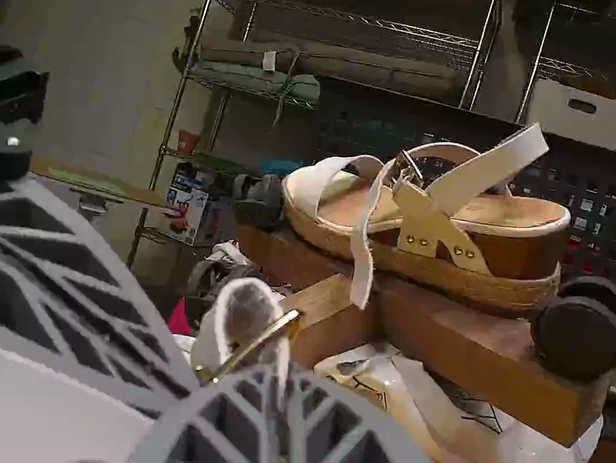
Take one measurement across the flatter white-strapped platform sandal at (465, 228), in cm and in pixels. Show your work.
True size ≈ 17.0 cm
Edge pixels: (325, 251), (568, 212)
Size in pixels = sqrt((568 - 325)^2 + (251 - 212)^2) = 246 px
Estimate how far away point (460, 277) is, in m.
0.351
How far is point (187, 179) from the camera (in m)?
2.599
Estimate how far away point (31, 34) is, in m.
3.397
